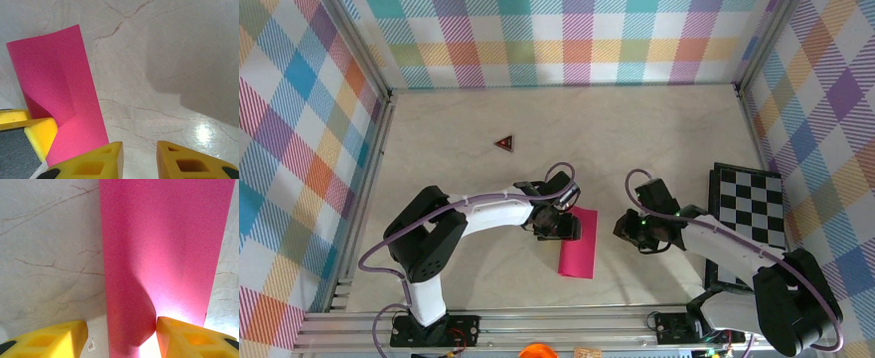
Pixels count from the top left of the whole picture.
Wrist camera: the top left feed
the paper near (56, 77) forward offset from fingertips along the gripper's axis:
0.085 m
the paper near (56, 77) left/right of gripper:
left
